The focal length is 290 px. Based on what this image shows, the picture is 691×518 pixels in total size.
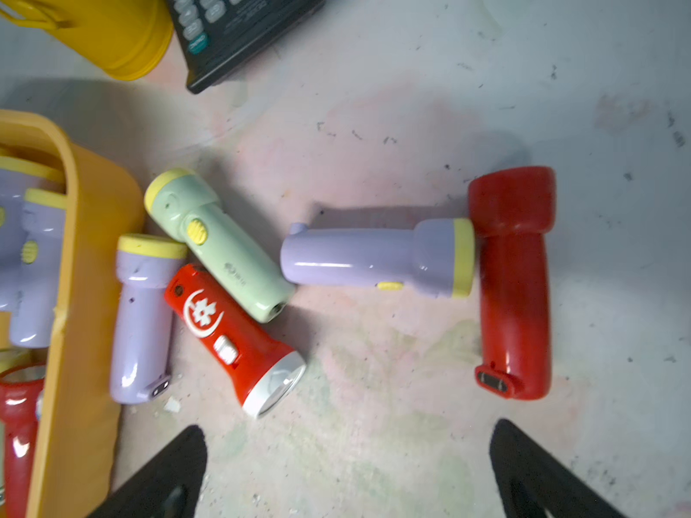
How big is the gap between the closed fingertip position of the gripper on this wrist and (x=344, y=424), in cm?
13.7

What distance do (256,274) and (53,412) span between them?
15.4cm

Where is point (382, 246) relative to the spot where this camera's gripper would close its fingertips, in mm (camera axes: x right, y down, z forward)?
(24, -60, 90)

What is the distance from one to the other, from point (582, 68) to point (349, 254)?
0.624 ft

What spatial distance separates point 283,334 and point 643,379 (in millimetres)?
238

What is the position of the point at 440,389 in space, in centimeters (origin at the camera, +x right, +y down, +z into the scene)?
(6.6, 8.6, 20.4)

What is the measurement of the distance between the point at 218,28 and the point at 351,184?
0.494 ft

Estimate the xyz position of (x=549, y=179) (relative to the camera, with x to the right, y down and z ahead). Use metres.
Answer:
(0.110, -0.040, 0.161)

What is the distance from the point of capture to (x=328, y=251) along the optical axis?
193 mm

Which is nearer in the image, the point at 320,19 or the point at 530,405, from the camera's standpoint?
the point at 530,405

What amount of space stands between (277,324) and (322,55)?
202 millimetres

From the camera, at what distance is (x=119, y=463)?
0.832 ft

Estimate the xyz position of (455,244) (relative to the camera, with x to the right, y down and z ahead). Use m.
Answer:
(0.063, -0.007, 0.169)

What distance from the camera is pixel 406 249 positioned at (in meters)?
0.18

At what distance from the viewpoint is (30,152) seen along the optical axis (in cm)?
25.4

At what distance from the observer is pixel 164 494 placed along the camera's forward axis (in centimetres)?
7.1

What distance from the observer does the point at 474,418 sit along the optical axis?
0.20m

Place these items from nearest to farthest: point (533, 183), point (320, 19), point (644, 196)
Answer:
point (533, 183) < point (644, 196) < point (320, 19)

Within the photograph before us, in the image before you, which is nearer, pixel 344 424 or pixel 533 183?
pixel 533 183

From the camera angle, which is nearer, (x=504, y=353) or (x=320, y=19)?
(x=504, y=353)

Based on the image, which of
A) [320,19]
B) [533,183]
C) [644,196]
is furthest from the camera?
[320,19]

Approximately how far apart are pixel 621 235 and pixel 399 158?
0.15 meters

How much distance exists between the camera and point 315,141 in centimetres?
23.2

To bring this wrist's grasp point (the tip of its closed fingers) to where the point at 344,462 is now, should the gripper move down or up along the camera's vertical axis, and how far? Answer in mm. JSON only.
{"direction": "down", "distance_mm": 89}

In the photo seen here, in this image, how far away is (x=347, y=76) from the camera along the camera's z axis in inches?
9.05

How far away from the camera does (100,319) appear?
20.9 cm

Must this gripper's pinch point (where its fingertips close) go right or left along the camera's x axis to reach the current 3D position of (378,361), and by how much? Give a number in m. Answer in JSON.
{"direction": "right", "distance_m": 0.026}
